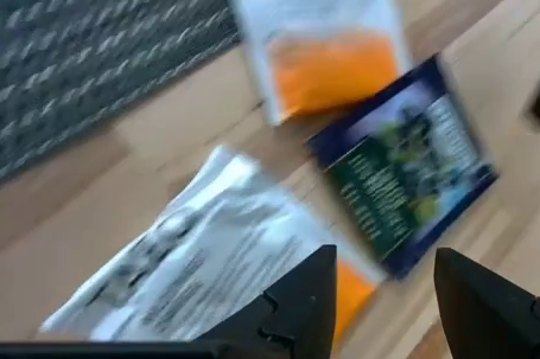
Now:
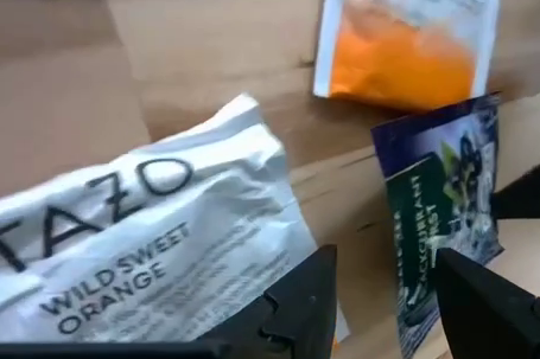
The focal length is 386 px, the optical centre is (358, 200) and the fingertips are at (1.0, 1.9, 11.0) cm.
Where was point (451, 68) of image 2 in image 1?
[371, 53]
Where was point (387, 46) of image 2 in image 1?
[310, 64]
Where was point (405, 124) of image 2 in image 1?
[346, 119]
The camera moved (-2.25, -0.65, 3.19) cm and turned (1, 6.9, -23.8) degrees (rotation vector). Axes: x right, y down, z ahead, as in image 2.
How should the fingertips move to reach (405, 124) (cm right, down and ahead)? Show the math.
Same point in image 1: (346, 119)
Lens distortion: small
Corrected for the turn = (346, 119) rotated by (-1, -6.9, 23.8) degrees = (333, 118)
Parallax in x = 333 - 405 = -72 px
Pixels from centre = 333 - 358 = -25 px
Depth = (focal length * move right - pixels from centre * move ahead) / parallax = (386 * (-2.25) - (-25) * 3.19) / (-72) = (-868.5 - (-79.75)) / (-72) = -788.75 / (-72) = 11.0 cm
Right of the camera = (x - centre x) * depth / focal length = (405 - 358) * 11.0 / 386 = 1.3 cm
Down from the camera = (y - centre y) * depth / focal length = (124 - 200) * 11.0 / 386 = -2.2 cm
From the fingertips = (right, down, depth) - fingertips = (1.3, -2.2, 11.0) - (1.0, 1.9, 11.0) = (0.3, -4.1, 0.0) cm
Would closing now pinch that exact spot? no
